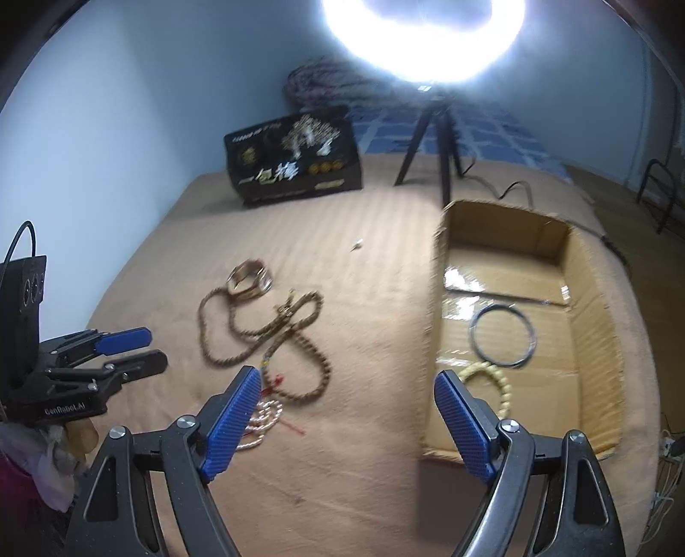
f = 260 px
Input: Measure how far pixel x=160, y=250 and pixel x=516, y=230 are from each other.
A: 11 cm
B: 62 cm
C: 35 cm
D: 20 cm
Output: B
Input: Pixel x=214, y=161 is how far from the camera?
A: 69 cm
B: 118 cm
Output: A
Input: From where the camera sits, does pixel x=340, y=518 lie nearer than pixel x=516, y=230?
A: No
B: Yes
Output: B
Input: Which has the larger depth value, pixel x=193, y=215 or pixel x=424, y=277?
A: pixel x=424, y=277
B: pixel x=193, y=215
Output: B
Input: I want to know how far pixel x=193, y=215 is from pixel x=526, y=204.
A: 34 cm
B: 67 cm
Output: B
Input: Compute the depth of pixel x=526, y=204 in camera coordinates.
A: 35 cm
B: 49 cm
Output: A
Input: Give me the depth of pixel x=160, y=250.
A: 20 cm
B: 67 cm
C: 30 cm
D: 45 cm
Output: D
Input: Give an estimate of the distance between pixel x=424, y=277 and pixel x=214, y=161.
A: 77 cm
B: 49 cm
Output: A
